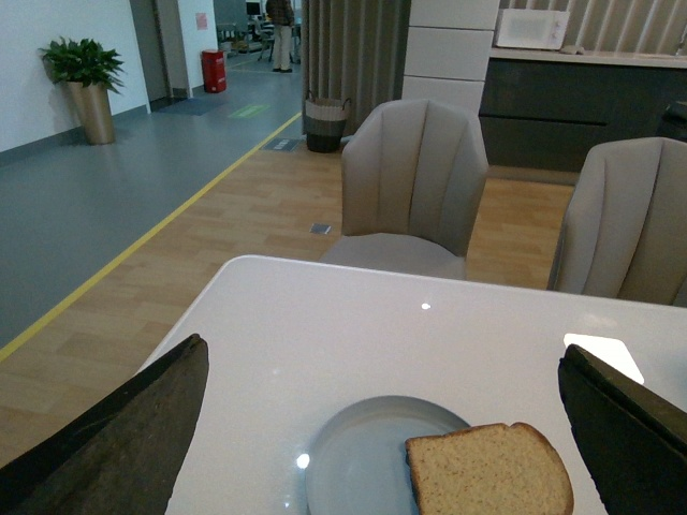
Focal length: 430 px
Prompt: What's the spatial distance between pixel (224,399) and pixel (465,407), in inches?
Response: 12 in

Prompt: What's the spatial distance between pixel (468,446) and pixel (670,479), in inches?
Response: 16 in

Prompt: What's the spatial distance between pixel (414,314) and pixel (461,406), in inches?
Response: 8 in

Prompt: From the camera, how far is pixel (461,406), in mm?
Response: 537 mm

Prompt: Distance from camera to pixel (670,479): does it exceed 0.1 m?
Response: no

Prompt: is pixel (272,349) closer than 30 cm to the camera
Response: no

